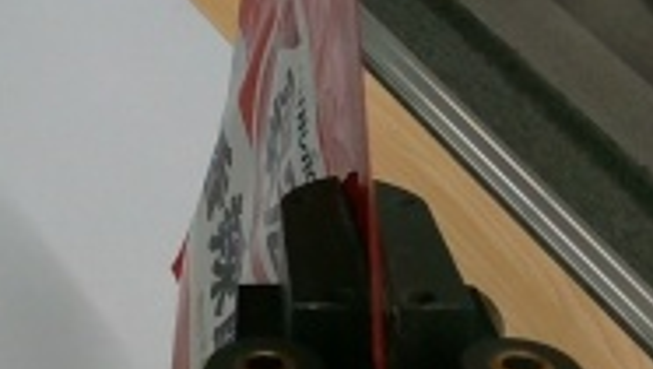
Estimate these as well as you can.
Input: Identify whichever of the spot at pixel <595, 205> and the spot at pixel <107, 163> lies farther from the camera.
Output: the spot at pixel <595, 205>
Input: Estimate the camera's range to the spot at pixel <514, 36>. Roughly is fine.
Output: about 1.5 metres
Input: Tell me the distance from the camera to the spot at pixel <538, 93>. Roughly is fine.
Output: about 1.5 metres
Input: Which object, the spot at pixel <609, 117> or the spot at pixel <128, 47>, has more distance to the camera?
Output: the spot at pixel <609, 117>
Input: what is distance of the spot at pixel <156, 195> to the camera
Roughly is fine.
Output: about 0.4 metres
Input: Estimate, in the real 3D scene, the distance from the spot at pixel <128, 47> to the spot at pixel <538, 93>. Roughly is fine.
Output: about 1.1 metres
Input: Find the real distance, not the image one, between the spot at pixel <107, 163> and the spot at pixel <609, 117>. Roughly is fine.
Output: about 1.3 metres
